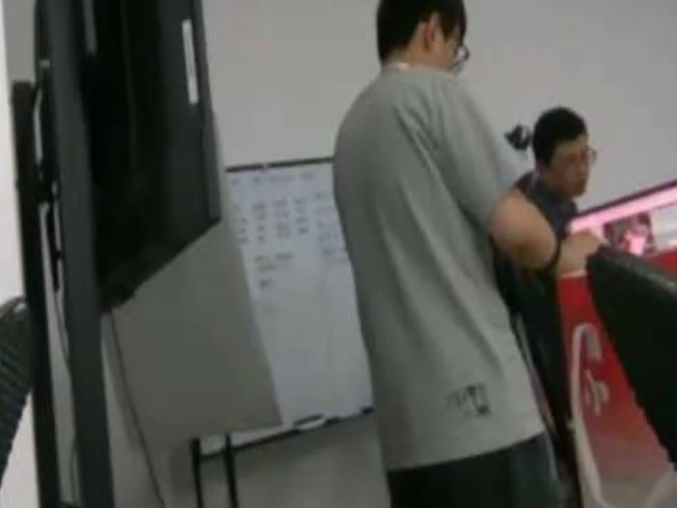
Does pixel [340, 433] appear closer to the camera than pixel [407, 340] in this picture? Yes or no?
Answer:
No.
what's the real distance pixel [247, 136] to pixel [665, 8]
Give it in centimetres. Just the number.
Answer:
328
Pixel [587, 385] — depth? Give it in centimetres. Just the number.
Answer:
67
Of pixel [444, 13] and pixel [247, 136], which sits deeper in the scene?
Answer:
pixel [247, 136]
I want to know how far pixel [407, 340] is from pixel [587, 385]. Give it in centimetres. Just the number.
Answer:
74
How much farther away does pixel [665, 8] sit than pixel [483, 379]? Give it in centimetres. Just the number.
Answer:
350
